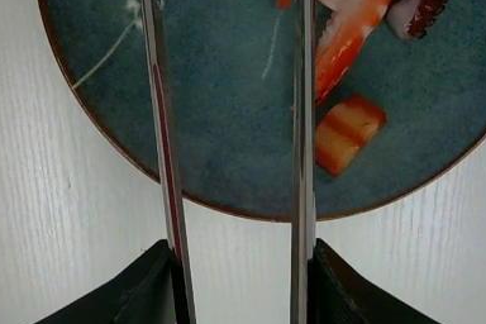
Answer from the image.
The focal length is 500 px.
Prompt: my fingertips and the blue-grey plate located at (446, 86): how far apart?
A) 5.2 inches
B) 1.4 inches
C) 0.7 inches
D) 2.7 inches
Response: A

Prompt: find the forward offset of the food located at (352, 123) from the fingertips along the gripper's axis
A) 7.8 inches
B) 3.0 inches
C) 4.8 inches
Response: B

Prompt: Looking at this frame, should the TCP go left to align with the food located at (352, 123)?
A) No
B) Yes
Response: A

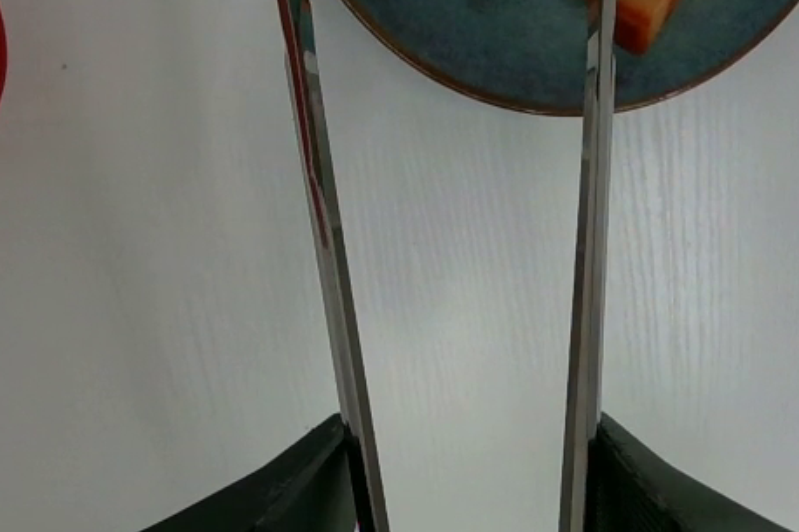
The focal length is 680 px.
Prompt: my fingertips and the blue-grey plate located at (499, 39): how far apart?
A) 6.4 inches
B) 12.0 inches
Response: A

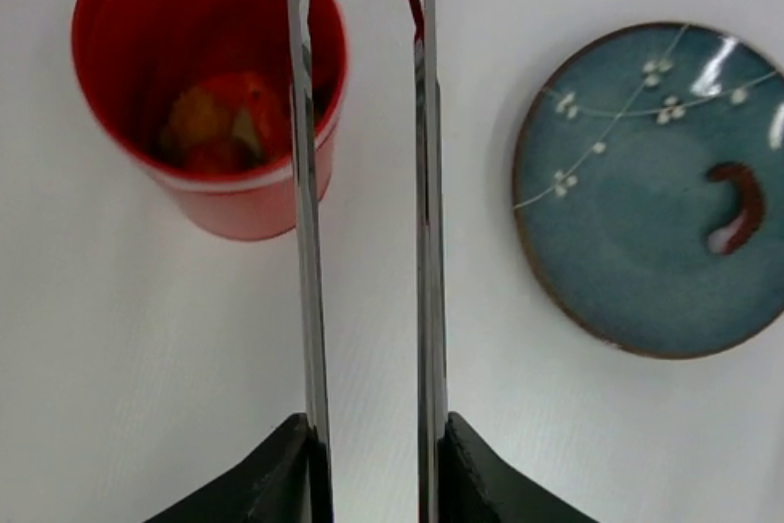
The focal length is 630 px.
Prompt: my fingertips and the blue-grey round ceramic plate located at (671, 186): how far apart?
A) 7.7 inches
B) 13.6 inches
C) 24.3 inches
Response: B

